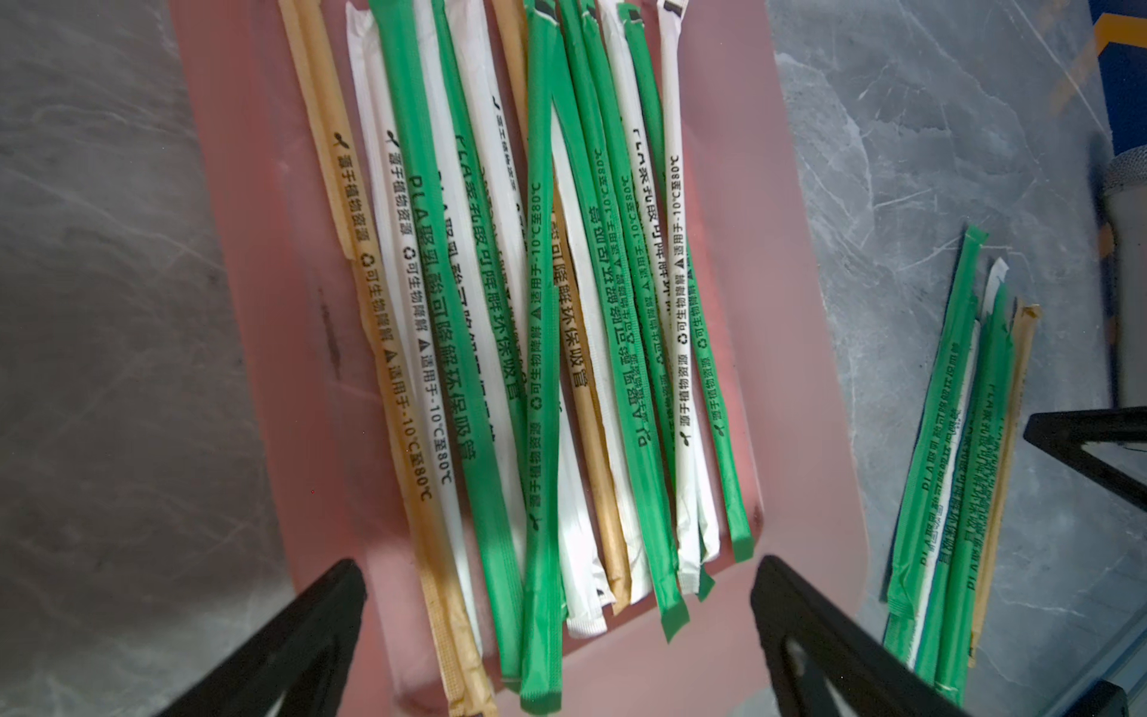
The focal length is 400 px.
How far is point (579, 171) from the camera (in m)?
0.153
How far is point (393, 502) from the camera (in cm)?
13.4
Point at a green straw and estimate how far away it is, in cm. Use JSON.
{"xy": [456, 364], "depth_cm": 13.3}
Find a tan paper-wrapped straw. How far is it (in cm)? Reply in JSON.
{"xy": [1029, 315], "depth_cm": 29.4}
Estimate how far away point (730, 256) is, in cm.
18.3
